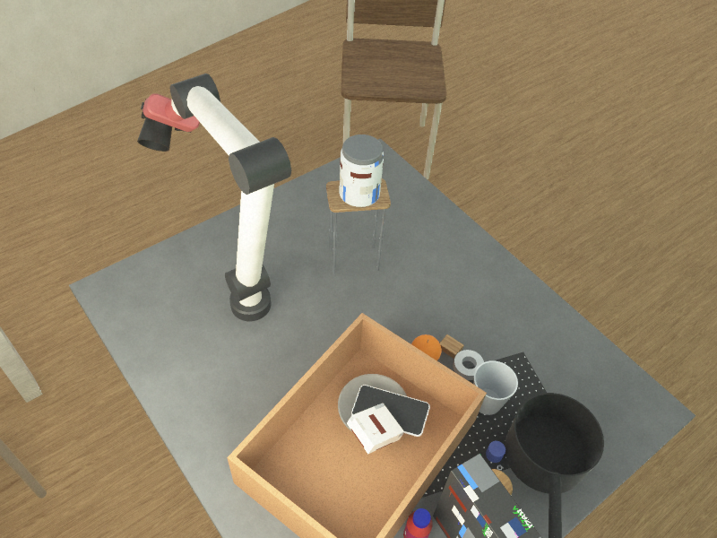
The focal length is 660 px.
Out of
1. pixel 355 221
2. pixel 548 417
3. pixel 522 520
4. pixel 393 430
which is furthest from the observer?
pixel 355 221

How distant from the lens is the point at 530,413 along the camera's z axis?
4.483 ft

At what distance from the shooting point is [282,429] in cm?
130.9

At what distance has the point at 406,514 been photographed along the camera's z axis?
1.198m

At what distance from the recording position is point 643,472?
2.245m

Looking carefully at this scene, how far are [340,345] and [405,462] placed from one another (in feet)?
0.860

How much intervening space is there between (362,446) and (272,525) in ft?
0.748

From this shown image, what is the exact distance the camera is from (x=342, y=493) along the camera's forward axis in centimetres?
126.2

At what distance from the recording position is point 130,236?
2.790m

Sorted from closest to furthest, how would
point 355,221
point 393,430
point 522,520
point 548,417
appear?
point 522,520
point 393,430
point 548,417
point 355,221

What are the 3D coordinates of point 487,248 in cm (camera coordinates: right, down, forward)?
(32.4, -5.1, 167.3)

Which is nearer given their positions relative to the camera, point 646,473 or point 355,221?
point 355,221

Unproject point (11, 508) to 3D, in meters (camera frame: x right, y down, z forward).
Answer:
(-1.084, 0.748, 2.072)

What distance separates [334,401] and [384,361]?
0.139 metres

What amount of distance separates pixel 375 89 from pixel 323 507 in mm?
1923

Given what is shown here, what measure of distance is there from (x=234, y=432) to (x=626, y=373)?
0.854 metres

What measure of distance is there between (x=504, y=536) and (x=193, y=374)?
0.722 metres

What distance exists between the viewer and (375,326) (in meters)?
1.363

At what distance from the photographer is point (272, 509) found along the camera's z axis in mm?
1211

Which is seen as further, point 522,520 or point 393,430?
point 393,430

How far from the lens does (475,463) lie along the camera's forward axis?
108.5cm

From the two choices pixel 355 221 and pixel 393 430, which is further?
pixel 355 221

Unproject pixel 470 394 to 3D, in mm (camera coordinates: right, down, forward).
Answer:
(218, 245, 1299)
